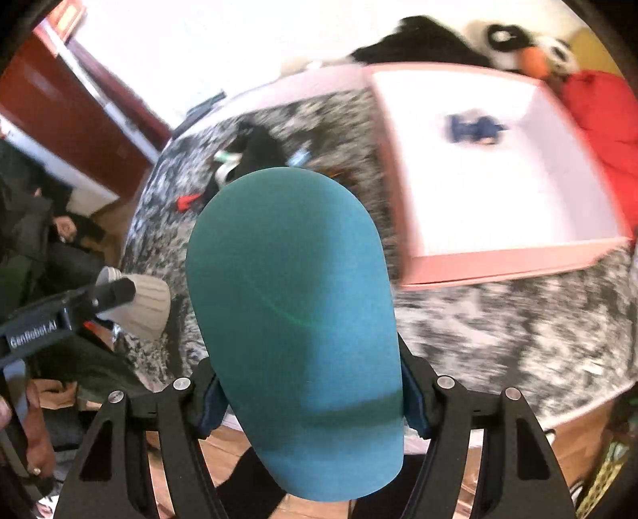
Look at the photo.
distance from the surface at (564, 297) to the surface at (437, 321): 18.9 cm
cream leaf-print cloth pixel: Not visible
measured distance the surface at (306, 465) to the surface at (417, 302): 29.3 cm
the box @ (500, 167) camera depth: 36.1 cm
